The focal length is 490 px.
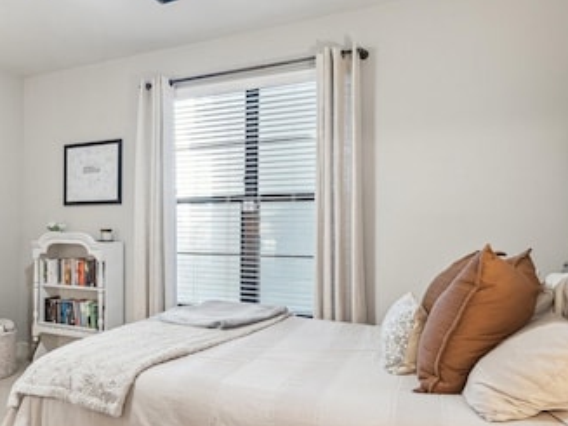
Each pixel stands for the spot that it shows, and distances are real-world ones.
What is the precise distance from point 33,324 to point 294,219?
2.38 meters

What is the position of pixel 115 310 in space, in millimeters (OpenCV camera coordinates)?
(-1404, 810, 3835)

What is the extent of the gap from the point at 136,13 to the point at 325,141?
1.55 metres

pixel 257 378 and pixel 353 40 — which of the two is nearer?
pixel 257 378

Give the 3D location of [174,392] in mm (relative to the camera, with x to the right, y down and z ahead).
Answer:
(-381, 620, 1606)

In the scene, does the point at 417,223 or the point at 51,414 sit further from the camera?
the point at 417,223

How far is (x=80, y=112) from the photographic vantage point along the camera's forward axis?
167 inches

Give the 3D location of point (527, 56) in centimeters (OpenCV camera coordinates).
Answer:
(137, -89, 311)

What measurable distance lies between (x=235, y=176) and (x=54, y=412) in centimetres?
237

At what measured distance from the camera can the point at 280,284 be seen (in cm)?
360

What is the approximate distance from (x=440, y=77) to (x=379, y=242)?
3.58ft

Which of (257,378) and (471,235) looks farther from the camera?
(471,235)

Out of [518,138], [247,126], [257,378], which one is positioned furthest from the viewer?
[247,126]

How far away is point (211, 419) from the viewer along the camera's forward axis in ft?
5.02

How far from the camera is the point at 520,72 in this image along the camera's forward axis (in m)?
3.11

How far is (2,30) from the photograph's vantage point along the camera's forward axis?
11.3 ft

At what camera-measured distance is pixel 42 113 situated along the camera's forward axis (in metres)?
4.39

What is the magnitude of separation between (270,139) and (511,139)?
1.55 metres

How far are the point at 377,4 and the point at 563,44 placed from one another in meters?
1.10

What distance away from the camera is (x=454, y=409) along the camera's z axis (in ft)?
4.88

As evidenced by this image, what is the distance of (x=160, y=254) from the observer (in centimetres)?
373

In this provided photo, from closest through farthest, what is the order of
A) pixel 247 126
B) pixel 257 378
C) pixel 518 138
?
pixel 257 378 → pixel 518 138 → pixel 247 126

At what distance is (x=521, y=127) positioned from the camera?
3.09 metres
